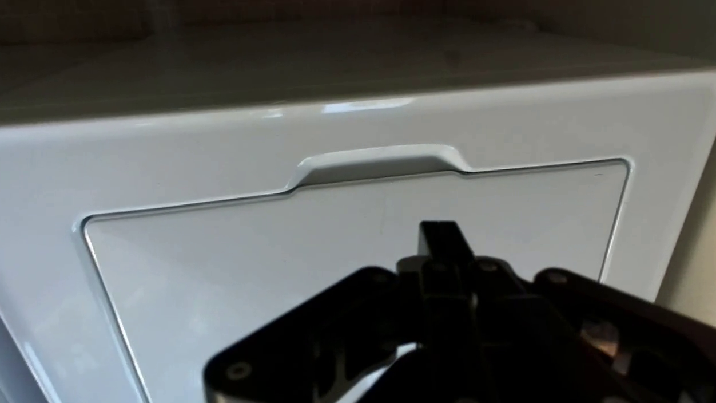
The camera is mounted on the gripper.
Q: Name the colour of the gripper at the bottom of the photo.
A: Black
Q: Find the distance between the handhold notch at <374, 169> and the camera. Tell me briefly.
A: Estimated at 374 millimeters.
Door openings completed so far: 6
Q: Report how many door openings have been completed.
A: 6 door openings
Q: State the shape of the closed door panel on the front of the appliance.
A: Rectangular with rounded corners
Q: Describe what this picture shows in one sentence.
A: A black gripper is in front of a glossy white appliance whose front has a closed door panel with a recessed handhold along its top edge.
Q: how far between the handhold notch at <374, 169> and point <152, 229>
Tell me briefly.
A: About 197 millimeters apart.
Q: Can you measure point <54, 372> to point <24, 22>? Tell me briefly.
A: About 1027 millimeters.
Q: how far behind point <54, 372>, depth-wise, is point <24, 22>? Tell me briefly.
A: 634 millimeters behind.
